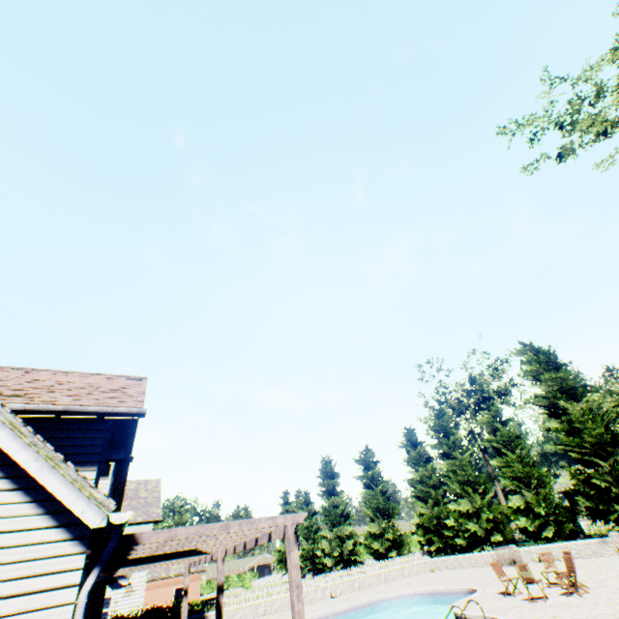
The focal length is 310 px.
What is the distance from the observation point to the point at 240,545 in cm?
756

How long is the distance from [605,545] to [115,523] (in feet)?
83.5

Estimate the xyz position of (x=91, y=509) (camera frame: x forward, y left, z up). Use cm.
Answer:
(417, 294, -269)

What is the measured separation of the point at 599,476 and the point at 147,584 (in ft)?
159

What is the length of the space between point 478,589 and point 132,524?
83.9 ft

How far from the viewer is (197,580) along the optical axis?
40500 millimetres

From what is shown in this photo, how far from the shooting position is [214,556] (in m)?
9.20

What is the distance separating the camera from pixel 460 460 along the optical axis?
2755 cm

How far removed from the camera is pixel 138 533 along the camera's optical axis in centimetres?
468

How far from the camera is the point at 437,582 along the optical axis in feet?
64.3

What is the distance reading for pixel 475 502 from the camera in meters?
25.1

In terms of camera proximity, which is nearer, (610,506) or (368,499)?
(610,506)

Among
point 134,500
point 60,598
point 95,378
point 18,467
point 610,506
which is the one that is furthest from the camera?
point 134,500

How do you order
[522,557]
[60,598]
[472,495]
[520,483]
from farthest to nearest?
[472,495] → [520,483] → [522,557] → [60,598]

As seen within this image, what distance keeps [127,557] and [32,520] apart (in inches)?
116

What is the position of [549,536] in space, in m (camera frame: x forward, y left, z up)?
(20.50, -15.92, -15.02)

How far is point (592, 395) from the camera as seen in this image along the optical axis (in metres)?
22.0

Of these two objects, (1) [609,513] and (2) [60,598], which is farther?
(1) [609,513]

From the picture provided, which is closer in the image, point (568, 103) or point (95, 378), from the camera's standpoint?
point (95, 378)

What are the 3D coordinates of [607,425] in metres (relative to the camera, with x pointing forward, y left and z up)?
(21.23, -20.47, -7.93)

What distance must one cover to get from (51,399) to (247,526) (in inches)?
177

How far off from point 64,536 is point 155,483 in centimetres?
3398

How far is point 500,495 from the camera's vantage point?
122ft
